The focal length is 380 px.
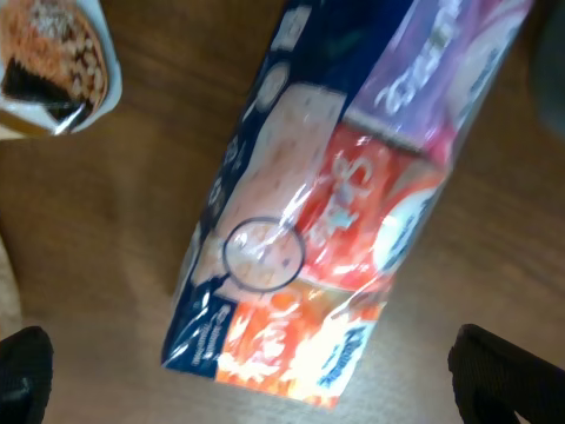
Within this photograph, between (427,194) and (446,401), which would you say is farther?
(446,401)

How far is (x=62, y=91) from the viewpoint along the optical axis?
5.08 inches

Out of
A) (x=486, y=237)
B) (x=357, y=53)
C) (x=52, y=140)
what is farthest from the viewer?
(x=486, y=237)

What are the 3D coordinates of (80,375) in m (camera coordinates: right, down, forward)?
(-0.103, 0.083, 0.189)

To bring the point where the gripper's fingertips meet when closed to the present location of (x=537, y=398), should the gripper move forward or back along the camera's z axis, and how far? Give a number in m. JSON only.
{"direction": "back", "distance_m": 0.025}

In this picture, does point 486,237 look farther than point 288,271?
Yes

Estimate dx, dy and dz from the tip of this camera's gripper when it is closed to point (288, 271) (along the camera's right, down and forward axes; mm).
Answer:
(7, -14, 33)

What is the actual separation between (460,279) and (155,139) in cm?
17.6

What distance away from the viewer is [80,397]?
19.3 centimetres

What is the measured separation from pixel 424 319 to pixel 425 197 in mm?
118

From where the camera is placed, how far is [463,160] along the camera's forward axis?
193 millimetres

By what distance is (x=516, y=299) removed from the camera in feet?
0.744

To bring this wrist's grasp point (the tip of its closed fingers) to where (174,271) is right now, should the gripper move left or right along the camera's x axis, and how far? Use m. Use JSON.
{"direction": "left", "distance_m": 0.047}

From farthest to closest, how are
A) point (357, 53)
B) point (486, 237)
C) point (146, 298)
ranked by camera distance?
1. point (486, 237)
2. point (146, 298)
3. point (357, 53)

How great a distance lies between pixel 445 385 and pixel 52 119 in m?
0.252

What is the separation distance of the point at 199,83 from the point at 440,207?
133 millimetres

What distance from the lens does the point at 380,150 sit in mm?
119

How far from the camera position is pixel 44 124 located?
0.432ft

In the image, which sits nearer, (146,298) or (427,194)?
(427,194)

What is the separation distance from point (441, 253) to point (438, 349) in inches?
2.44

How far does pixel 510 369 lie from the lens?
7.7cm

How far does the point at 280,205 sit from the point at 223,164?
0.043 m

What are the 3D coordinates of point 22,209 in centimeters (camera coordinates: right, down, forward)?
(-11.3, -0.1, 16.0)

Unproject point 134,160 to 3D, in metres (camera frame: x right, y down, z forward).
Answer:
(-0.064, -0.022, 0.163)

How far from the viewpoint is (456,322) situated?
0.224 m

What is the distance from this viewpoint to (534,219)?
212 mm

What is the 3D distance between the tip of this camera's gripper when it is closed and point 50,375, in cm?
4.9
